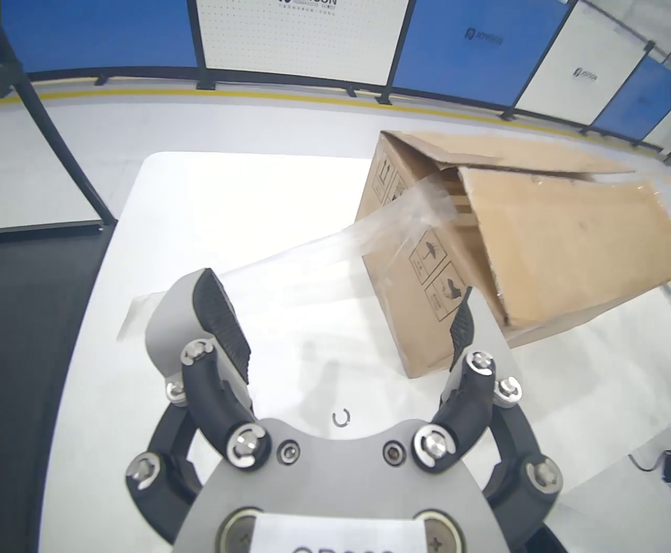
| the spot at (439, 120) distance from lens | 87 inches. |
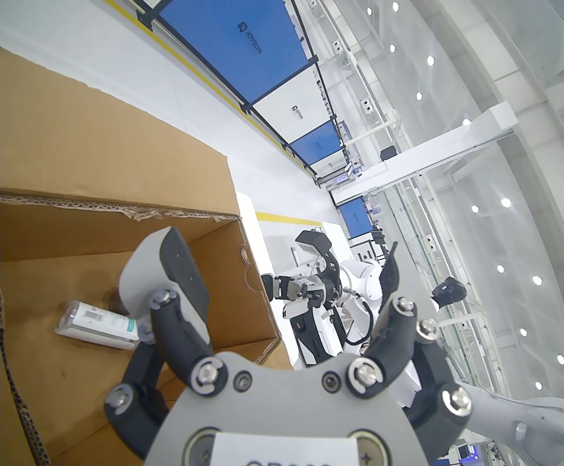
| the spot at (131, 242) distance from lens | 12 inches. |
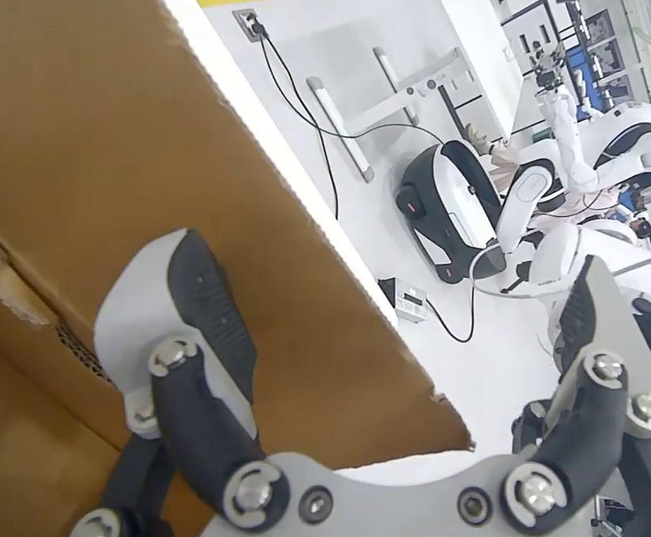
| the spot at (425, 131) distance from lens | 88 inches. |
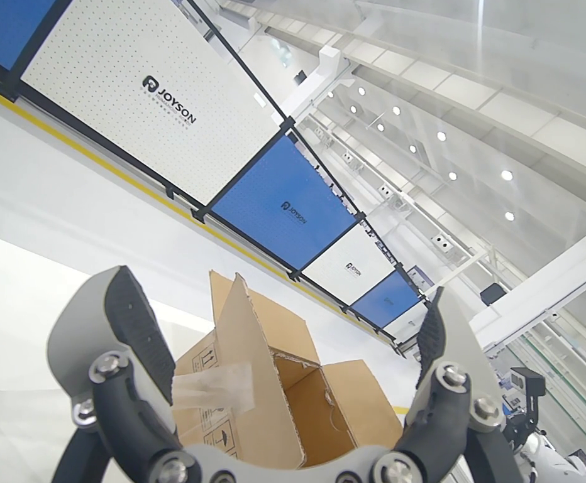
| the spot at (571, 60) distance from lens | 168 inches. |
